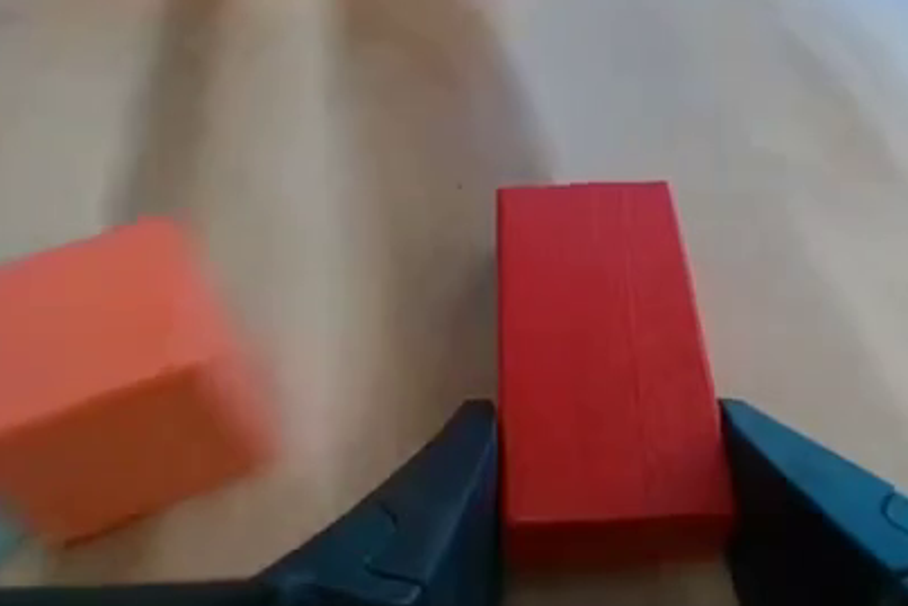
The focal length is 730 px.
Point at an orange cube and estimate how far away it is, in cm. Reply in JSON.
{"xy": [98, 379], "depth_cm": 8.4}
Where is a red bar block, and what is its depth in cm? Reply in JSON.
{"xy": [607, 361], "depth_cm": 10.1}
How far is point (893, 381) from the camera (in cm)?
11.1
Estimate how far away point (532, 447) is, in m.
0.093
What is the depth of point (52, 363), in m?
0.084
